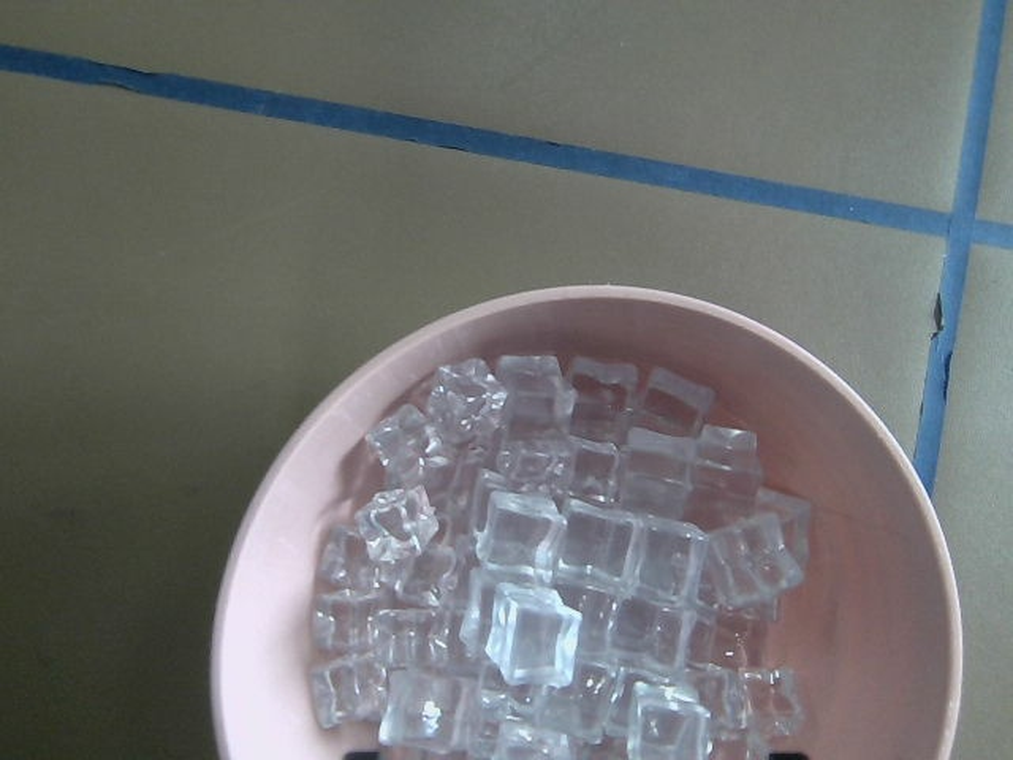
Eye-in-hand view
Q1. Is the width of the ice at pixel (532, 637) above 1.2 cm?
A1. yes

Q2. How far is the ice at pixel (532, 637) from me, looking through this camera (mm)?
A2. 236

